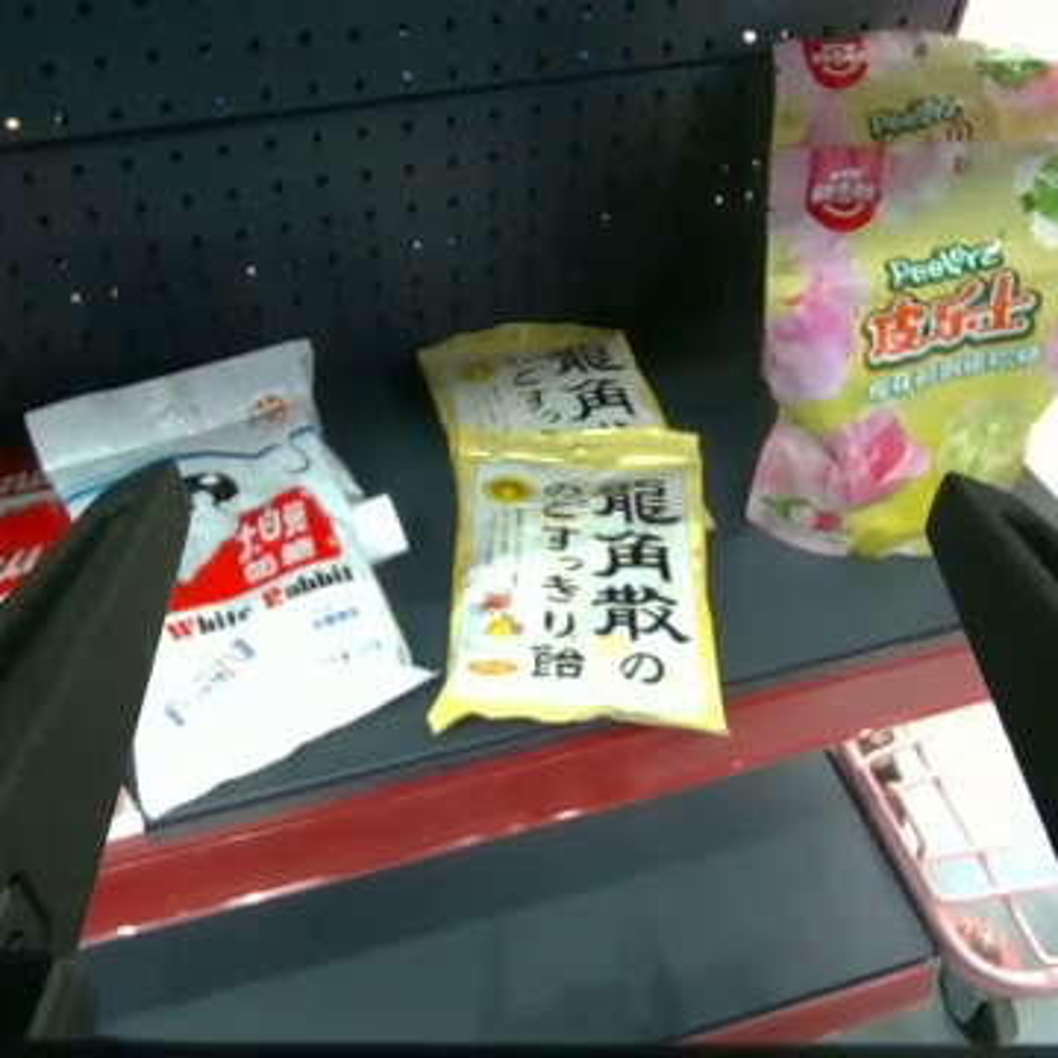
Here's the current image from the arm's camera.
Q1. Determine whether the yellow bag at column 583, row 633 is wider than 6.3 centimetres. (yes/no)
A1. Yes.

